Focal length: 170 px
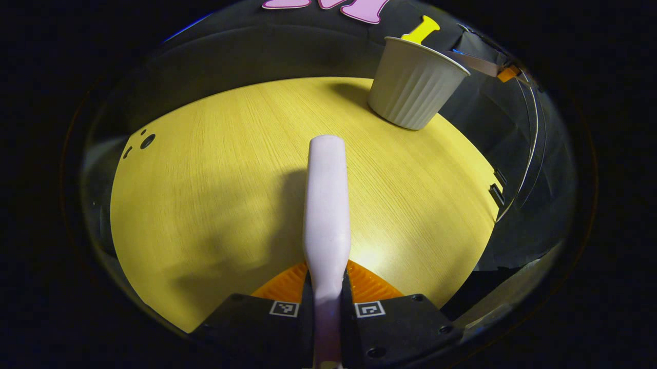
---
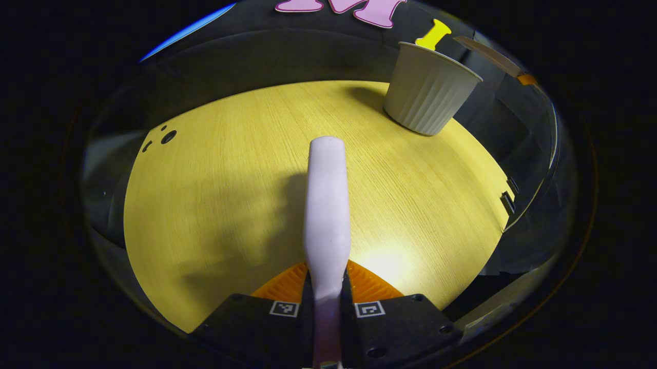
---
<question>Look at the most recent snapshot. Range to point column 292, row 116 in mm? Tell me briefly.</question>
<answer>I'd say 259 millimetres.</answer>
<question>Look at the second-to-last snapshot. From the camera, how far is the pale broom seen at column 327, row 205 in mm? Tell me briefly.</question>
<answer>The pale broom seen at column 327, row 205 sits about 112 millimetres away.</answer>
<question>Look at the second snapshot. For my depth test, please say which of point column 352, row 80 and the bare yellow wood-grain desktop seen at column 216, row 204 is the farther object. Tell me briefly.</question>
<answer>Farther: point column 352, row 80</answer>
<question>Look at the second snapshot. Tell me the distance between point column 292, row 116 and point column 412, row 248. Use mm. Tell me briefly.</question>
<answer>Close to 296 millimetres.</answer>
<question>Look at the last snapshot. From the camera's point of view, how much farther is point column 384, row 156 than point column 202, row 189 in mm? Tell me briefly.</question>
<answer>Point column 384, row 156 is farther by 63 millimetres.</answer>
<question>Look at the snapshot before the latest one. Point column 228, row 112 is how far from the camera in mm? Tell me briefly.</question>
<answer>It's 224 millimetres away.</answer>
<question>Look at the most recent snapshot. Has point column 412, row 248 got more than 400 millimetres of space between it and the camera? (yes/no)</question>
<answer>no</answer>
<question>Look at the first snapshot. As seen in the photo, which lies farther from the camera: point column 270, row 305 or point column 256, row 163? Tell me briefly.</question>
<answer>That would be point column 256, row 163.</answer>
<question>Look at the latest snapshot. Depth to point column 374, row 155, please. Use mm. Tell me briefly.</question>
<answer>Looks like 235 millimetres.</answer>
